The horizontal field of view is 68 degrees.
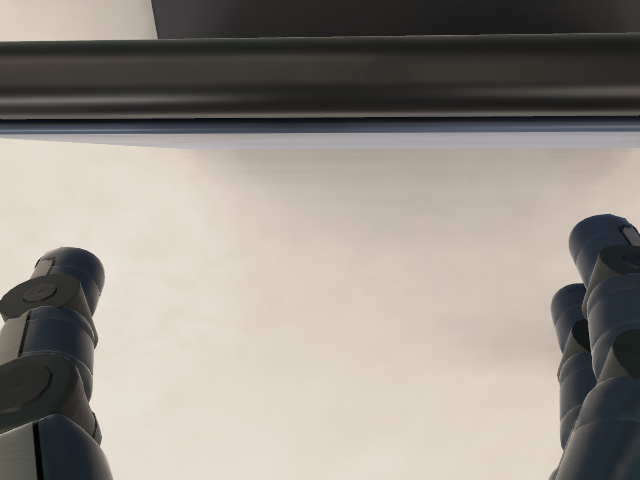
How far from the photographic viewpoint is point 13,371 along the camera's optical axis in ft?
0.255

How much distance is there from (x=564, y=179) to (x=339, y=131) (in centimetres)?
23.2

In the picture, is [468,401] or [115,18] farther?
[468,401]

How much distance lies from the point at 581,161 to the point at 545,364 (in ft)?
0.521

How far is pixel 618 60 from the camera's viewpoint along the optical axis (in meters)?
0.076

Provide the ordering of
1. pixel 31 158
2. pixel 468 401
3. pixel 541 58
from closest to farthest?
pixel 541 58
pixel 31 158
pixel 468 401

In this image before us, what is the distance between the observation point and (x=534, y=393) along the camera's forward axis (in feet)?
1.193

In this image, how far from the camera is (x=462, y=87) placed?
3.07 inches

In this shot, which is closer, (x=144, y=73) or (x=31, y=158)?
(x=144, y=73)

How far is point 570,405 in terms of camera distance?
0.089 meters

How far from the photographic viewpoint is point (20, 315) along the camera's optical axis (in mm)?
93

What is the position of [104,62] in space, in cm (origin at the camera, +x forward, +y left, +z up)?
(8.0, 3.6, 3.0)

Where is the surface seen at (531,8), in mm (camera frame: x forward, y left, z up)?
(215, -96, 106)

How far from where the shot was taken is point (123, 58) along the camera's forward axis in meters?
0.079

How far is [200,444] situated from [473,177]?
32.0cm

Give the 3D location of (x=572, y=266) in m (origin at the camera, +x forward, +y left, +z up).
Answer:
(0.305, -0.163, -0.017)

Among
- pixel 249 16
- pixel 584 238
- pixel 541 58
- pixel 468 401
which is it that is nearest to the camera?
pixel 541 58

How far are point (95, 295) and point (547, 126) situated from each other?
103 millimetres

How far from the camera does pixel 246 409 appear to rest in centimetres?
38.7

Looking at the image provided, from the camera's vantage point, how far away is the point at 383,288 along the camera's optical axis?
1.049ft

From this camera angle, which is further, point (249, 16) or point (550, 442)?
point (550, 442)

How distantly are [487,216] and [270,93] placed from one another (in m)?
0.237

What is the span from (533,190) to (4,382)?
275mm
